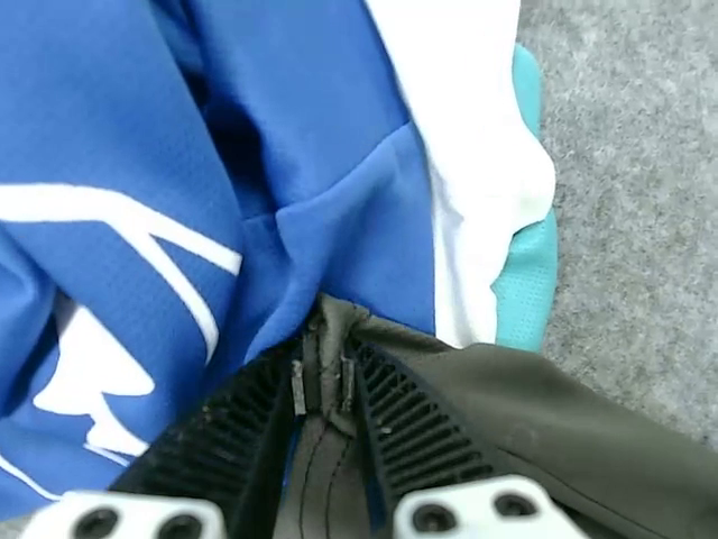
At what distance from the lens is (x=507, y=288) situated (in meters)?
0.13

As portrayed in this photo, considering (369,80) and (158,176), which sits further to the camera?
(369,80)

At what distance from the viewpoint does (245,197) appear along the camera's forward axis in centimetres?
11.2

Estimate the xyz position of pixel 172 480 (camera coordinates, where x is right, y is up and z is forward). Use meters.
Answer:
(-0.028, -0.035, 0.082)

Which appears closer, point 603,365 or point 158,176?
point 158,176

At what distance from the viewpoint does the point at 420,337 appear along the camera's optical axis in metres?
0.13

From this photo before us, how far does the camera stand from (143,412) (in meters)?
0.10

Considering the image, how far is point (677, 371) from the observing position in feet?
0.56

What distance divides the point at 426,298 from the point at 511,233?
0.03 metres

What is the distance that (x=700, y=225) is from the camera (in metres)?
0.17

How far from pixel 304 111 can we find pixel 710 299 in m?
0.15

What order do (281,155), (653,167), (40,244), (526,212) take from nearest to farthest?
(40,244)
(281,155)
(526,212)
(653,167)

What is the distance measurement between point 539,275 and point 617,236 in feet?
0.16

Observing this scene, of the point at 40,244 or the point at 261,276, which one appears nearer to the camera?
the point at 40,244

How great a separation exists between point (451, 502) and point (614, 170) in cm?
13.1

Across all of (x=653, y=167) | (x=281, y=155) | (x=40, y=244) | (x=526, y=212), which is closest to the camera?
(x=40, y=244)

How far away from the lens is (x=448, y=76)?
0.379ft

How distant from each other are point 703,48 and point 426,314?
0.13m

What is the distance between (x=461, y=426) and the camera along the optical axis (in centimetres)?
9.2

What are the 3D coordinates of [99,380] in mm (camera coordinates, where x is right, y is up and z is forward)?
(-48, -23, 99)

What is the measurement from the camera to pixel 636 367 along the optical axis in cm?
16.8

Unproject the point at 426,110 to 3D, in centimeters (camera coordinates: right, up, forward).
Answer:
(1.8, 3.5, 11.7)
